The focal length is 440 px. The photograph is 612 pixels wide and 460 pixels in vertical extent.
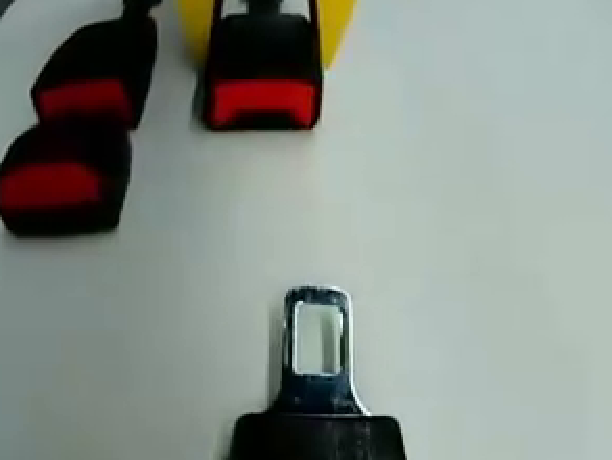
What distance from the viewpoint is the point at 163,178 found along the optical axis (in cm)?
18.1

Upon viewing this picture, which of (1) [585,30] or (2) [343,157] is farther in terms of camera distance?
(1) [585,30]

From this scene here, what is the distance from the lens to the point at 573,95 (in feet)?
0.822

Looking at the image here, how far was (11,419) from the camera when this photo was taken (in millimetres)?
122

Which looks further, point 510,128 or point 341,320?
point 510,128

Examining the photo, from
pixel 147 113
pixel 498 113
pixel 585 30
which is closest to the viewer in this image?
pixel 147 113

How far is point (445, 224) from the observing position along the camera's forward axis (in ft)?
0.592

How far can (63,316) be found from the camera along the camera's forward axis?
0.475ft

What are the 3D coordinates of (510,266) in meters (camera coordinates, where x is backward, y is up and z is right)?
(-0.172, -0.014, 0.086)

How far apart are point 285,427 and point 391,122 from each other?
0.500 ft

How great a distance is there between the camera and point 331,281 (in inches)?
6.37

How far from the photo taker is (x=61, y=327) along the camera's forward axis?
142mm

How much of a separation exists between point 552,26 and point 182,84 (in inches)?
11.91

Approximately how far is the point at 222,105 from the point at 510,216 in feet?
0.445

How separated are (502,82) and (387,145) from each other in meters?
0.106

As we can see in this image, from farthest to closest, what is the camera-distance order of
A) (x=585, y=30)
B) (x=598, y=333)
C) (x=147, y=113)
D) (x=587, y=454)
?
(x=585, y=30)
(x=147, y=113)
(x=598, y=333)
(x=587, y=454)

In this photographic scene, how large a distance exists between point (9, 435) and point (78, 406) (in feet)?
0.102

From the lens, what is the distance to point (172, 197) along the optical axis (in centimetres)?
17.6

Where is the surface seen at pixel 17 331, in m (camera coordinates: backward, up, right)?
(-0.139, -0.036, -0.109)

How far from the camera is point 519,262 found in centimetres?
17.4

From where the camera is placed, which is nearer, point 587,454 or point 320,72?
point 587,454

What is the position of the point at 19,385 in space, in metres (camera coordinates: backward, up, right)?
(-0.129, -0.053, -0.104)

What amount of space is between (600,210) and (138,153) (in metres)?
0.230
